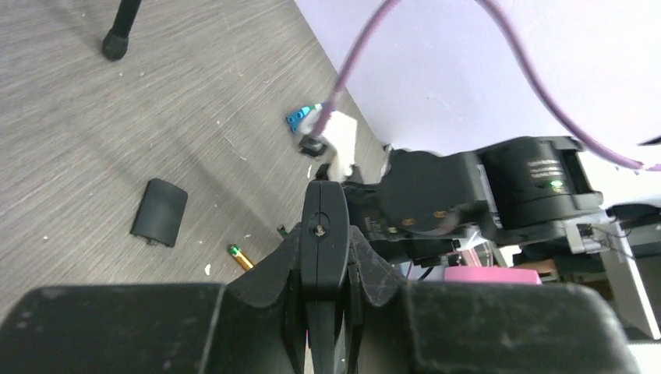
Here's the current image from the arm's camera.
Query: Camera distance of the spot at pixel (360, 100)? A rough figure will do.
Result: About 751 millimeters.
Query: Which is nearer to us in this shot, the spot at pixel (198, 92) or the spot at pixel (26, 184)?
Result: It's the spot at pixel (26, 184).
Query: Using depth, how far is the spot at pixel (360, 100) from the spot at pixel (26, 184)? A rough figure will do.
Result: Just about 619 millimeters.
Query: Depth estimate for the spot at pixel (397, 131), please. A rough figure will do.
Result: It's 783 millimeters away.
